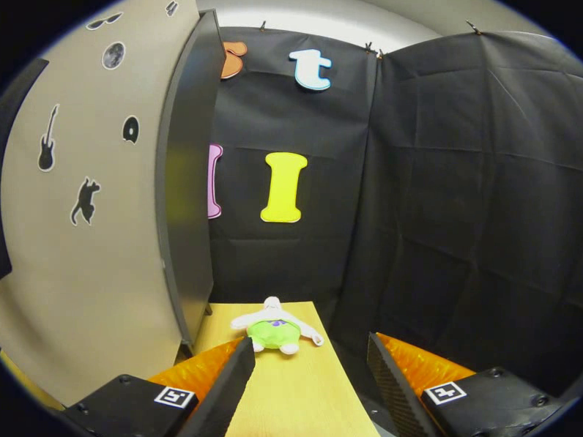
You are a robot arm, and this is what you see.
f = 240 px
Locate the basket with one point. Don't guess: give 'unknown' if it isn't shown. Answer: unknown
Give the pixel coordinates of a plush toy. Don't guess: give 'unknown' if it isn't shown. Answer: (275, 329)
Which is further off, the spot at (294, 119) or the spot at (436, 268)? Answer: the spot at (294, 119)
